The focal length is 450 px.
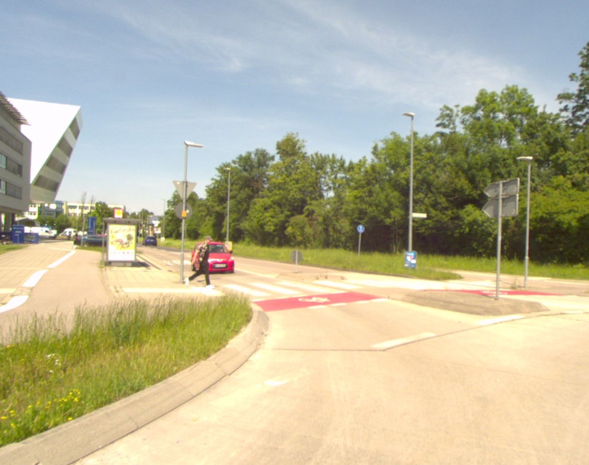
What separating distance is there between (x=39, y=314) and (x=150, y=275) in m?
9.30

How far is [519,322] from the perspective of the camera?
908 centimetres

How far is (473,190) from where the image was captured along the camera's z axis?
31.2 meters

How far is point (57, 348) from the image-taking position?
6.49 meters

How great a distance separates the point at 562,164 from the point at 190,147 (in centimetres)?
2429

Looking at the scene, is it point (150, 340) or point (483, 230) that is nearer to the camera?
point (150, 340)

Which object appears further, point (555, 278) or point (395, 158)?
point (395, 158)

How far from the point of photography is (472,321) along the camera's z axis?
937cm

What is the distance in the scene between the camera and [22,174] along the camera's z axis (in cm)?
7043

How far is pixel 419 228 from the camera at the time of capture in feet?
127

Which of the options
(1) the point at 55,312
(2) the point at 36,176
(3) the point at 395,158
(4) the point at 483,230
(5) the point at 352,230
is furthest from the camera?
(2) the point at 36,176

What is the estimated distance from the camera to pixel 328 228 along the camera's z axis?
47823 mm

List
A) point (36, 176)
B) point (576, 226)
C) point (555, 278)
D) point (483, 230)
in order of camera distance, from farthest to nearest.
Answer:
point (36, 176) > point (483, 230) > point (576, 226) > point (555, 278)

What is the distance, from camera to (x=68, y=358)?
6.05m

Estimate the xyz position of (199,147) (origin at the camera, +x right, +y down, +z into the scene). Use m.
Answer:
(-3.30, -3.02, 16.61)

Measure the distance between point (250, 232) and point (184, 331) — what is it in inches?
2752

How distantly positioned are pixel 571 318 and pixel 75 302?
11843 millimetres

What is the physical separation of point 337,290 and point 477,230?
19.1 meters

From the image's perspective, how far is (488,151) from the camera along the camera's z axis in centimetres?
3099

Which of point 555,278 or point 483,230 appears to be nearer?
point 555,278

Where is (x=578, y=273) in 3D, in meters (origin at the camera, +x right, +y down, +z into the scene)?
(14.65, 2.09, 21.68)

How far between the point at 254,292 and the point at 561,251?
20937 millimetres

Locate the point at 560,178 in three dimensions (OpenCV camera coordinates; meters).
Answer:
(16.94, -3.40, 27.05)
